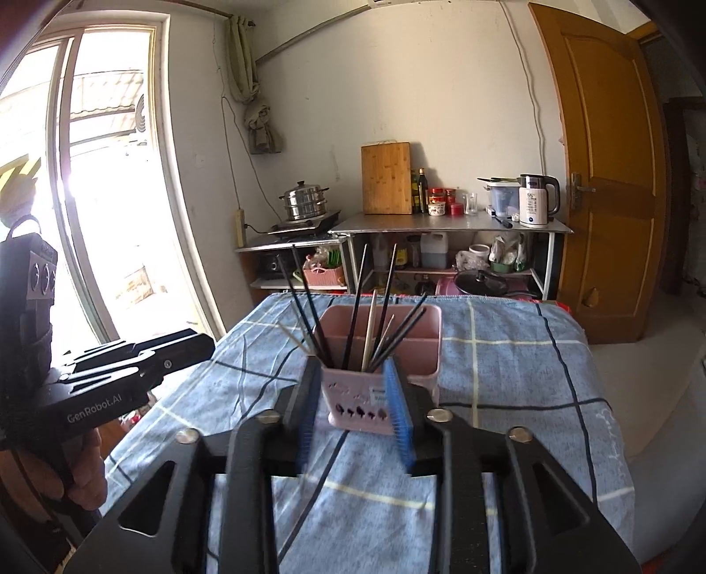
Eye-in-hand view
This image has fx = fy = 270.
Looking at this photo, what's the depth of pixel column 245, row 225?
Around 1.571 meters.
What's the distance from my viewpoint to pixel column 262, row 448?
Around 0.066 meters.
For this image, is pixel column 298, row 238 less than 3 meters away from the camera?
Yep.
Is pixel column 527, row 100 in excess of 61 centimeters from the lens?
Yep.
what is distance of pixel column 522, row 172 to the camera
Around 1.241 meters.
